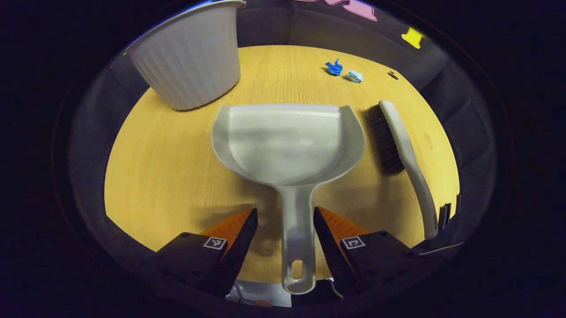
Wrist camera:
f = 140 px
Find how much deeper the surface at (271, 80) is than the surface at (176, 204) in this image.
Roughly 9.2 cm.
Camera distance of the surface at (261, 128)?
Roughly 19.7 cm from the viewpoint.
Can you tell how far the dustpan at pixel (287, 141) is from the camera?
Close to 19.8 cm.
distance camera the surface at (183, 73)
It's 13.4 cm away.
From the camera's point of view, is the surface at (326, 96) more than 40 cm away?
no
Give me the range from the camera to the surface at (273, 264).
I'd estimate 14.7 cm.
